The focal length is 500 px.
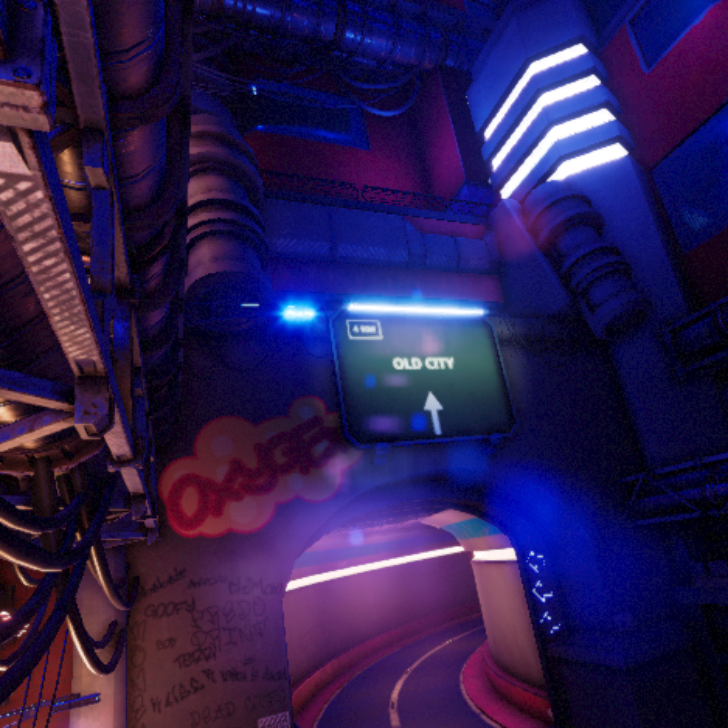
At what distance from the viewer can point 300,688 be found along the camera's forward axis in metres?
34.0

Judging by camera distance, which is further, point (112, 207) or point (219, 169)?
point (219, 169)

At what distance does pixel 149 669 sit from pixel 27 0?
16.4 m

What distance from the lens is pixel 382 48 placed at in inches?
1482

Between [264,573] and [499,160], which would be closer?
[264,573]

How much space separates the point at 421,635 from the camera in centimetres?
5177

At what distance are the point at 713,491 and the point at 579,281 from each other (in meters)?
10.2

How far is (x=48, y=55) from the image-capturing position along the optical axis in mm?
1628

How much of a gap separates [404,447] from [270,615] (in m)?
7.54

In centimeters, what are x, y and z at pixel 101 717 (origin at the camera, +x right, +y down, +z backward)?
(-620, 843, -1156)

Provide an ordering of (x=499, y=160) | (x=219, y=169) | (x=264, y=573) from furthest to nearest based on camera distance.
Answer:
(x=499, y=160)
(x=219, y=169)
(x=264, y=573)

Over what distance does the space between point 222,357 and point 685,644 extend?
21.8 m

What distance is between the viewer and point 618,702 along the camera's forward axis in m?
18.2

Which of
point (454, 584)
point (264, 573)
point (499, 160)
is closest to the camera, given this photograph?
point (264, 573)

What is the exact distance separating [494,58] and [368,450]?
30.0 meters

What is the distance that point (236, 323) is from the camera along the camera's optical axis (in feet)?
53.5

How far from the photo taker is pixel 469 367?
825 inches

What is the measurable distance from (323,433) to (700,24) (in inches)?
1056

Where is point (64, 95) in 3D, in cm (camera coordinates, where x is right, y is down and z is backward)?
(-241, -215, -434)

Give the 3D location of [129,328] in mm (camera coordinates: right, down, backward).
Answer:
(-2792, -399, -6176)

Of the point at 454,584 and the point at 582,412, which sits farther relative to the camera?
the point at 454,584

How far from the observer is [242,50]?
39.6 metres

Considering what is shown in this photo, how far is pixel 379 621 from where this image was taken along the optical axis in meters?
50.5
